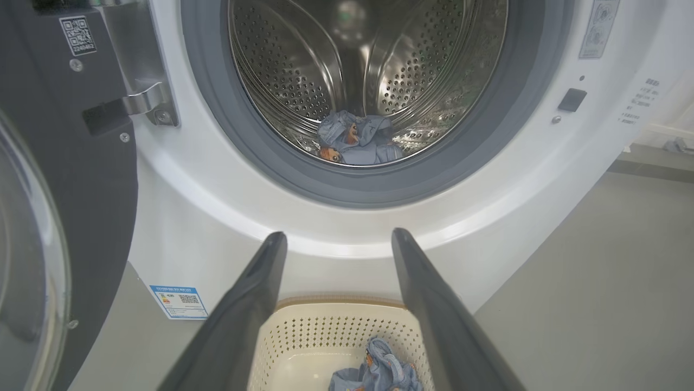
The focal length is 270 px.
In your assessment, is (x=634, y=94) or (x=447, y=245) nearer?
(x=634, y=94)

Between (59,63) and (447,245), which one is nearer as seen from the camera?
(59,63)

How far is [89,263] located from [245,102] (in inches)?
7.09

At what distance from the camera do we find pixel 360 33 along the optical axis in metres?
0.471

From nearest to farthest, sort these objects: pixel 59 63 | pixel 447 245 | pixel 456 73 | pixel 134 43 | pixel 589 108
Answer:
pixel 59 63 → pixel 134 43 → pixel 589 108 → pixel 447 245 → pixel 456 73

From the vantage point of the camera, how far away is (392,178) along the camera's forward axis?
0.330 meters

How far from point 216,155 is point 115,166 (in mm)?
85

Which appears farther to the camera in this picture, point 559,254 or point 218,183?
point 559,254

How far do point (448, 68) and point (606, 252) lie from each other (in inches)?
27.94

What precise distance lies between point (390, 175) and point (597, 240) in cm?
82.2

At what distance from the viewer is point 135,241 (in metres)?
0.311

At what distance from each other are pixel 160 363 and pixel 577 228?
1.075 meters

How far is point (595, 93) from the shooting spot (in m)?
0.248

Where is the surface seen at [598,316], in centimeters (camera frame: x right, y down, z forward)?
(55.3, 28.0, 55.4)

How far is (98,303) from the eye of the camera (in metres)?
0.205

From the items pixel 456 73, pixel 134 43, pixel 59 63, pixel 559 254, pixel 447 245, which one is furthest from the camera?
pixel 559 254

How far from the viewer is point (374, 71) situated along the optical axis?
1.687 feet

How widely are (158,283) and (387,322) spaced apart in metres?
0.338

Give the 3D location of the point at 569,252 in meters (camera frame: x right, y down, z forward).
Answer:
(0.606, 0.173, 0.702)

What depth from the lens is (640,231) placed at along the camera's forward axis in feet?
2.656

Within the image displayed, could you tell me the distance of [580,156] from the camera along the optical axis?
10.94 inches

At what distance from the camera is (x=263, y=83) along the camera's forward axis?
1.632 feet

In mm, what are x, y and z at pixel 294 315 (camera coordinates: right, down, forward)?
(-74, 181, 377)
